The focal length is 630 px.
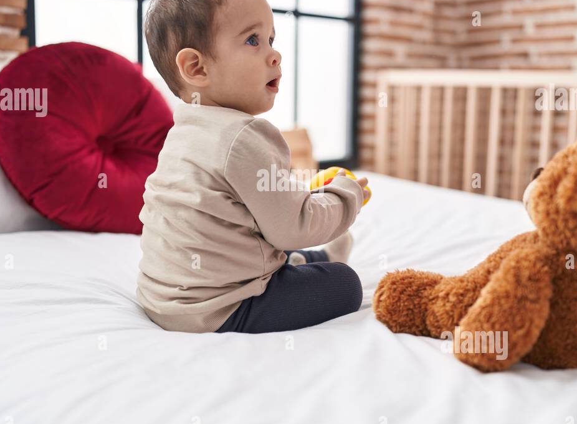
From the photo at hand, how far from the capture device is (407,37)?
309cm

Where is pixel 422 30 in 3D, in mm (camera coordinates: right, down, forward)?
(674, -910, 3140)

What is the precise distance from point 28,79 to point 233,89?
649 mm

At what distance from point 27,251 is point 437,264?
82 cm

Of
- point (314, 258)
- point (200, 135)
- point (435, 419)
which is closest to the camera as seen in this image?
point (435, 419)

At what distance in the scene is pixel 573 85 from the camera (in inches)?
94.3

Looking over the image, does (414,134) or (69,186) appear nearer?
(69,186)

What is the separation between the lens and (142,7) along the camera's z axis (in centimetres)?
223

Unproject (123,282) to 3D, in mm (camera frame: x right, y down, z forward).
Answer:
(-299, 128, 1134)

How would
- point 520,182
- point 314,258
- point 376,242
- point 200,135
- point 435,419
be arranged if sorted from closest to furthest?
point 435,419, point 200,135, point 314,258, point 376,242, point 520,182

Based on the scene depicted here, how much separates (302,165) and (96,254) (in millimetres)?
1268

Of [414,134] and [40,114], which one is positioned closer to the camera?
[40,114]

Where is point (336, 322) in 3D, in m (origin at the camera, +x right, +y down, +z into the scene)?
(0.07, 0.17, 0.96)

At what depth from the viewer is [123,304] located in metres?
1.01

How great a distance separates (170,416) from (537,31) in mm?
2893

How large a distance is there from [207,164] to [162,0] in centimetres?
29

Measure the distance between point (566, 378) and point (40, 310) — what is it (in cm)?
73

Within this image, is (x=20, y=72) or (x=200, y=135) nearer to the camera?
(x=200, y=135)

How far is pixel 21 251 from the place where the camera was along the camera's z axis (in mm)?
1191

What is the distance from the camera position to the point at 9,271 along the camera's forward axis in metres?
1.07

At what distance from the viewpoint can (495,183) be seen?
2887 millimetres

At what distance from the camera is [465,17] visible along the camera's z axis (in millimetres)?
3264

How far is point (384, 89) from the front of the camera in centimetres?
293
